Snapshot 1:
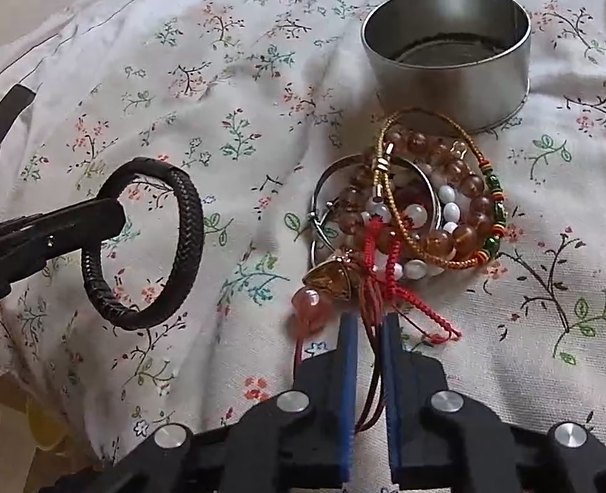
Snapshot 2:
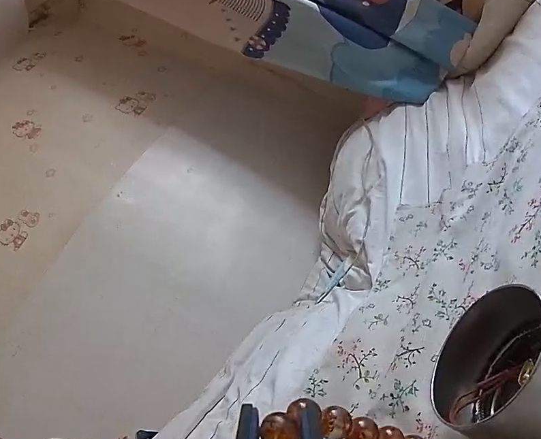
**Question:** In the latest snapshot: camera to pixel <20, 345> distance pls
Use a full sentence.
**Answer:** From the lens, pixel <20, 345> is about 80.3 centimeters away.

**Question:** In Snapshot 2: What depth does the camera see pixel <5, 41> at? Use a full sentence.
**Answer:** The camera sees pixel <5, 41> at a depth of 123.2 centimeters.

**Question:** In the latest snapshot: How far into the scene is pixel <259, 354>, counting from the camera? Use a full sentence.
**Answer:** Pixel <259, 354> sits 70.8 centimeters from the camera.

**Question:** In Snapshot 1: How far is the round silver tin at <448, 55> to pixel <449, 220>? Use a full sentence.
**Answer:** distance from the round silver tin at <448, 55> to pixel <449, 220> is roughly 13.7 centimeters

